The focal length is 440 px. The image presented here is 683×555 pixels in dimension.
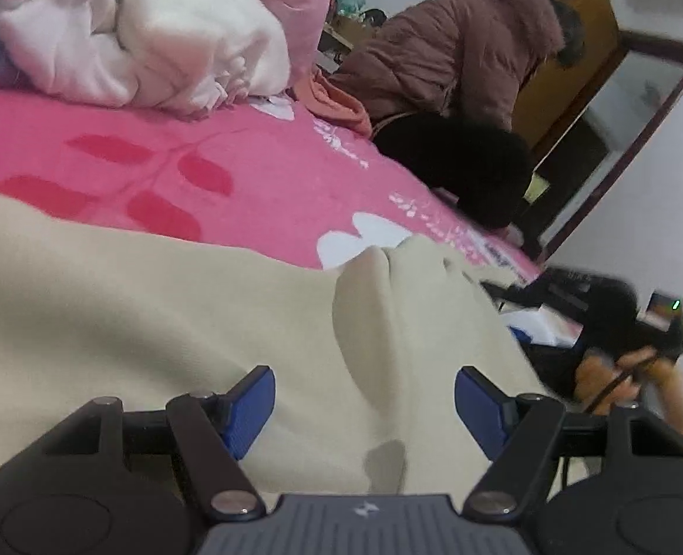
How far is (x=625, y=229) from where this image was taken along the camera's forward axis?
171.3 cm

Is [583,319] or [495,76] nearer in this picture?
[583,319]

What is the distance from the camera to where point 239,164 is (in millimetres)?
346

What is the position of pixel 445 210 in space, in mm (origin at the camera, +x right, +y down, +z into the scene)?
(188, -122, 774)

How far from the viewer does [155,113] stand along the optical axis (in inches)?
12.59

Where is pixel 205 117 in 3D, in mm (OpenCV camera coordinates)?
(-129, -148, 377)

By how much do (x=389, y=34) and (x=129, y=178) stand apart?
2.808 feet

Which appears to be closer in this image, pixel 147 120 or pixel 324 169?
pixel 147 120

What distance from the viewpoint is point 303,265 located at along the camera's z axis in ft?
0.93

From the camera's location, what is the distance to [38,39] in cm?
20.1

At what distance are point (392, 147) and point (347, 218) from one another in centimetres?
52.1

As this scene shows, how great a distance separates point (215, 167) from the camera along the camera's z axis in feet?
1.03

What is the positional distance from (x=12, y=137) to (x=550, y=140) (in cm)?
306.2

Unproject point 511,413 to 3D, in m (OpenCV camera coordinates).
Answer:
(0.042, 0.034, 0.099)

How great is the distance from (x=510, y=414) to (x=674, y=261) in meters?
1.85

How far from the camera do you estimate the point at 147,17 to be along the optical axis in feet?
0.86

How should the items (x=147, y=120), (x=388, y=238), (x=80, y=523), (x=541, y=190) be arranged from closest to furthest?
(x=80, y=523) → (x=147, y=120) → (x=388, y=238) → (x=541, y=190)

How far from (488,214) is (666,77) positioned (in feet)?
7.42

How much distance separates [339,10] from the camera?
74.37 inches

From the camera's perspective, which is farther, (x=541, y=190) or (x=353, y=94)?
(x=541, y=190)

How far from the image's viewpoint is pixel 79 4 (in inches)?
8.66

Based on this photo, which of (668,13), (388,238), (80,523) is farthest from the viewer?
(668,13)

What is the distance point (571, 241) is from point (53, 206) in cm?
224.1
